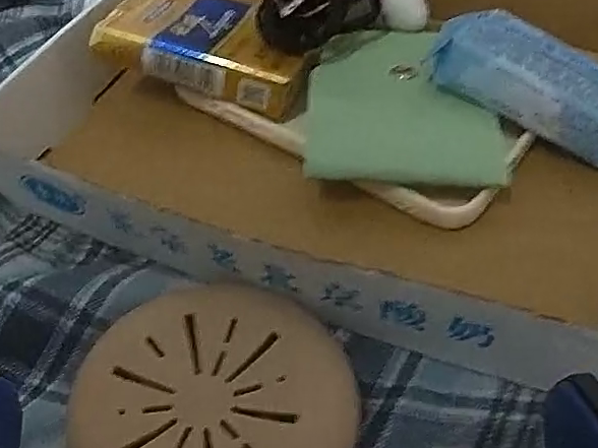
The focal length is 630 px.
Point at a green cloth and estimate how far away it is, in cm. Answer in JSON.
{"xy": [378, 120], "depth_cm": 22.1}
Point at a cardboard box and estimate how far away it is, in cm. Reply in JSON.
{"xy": [547, 290], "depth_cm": 18.6}
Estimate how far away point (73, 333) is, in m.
0.19
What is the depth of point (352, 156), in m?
0.21
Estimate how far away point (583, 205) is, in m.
0.20
